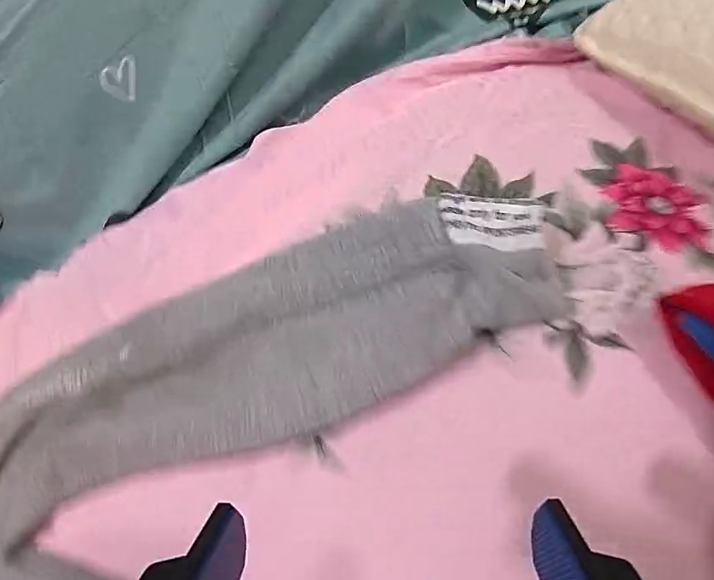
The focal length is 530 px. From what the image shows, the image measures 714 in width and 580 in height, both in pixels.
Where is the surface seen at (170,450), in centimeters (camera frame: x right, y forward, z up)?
(-12.5, 32.2, -10.2)

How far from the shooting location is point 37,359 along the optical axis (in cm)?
52.1

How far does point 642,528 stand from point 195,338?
12.09 inches

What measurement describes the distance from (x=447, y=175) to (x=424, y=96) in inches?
4.79

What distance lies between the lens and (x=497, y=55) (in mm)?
434

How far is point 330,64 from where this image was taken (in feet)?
1.596

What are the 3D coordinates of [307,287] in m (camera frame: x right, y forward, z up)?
(-0.032, 0.343, 0.002)

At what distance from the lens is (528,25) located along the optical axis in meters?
0.428

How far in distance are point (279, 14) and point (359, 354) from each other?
349 mm

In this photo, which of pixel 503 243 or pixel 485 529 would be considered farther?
pixel 503 243

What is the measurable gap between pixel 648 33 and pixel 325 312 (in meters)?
0.309

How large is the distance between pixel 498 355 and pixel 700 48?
254 millimetres

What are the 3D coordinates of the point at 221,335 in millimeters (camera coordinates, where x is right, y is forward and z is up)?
(-95, 360, -30)

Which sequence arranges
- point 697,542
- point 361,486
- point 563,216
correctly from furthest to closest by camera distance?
point 563,216, point 361,486, point 697,542

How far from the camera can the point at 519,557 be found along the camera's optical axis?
0.195 meters

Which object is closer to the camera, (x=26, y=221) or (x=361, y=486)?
(x=361, y=486)

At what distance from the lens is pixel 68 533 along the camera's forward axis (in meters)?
0.337

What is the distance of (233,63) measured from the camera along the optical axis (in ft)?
1.557

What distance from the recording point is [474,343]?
280mm

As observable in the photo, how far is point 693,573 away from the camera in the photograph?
154mm

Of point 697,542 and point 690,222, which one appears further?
point 690,222

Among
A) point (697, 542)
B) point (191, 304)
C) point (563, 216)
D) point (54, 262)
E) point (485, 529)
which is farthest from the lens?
point (54, 262)

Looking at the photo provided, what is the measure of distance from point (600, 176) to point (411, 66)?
222 mm
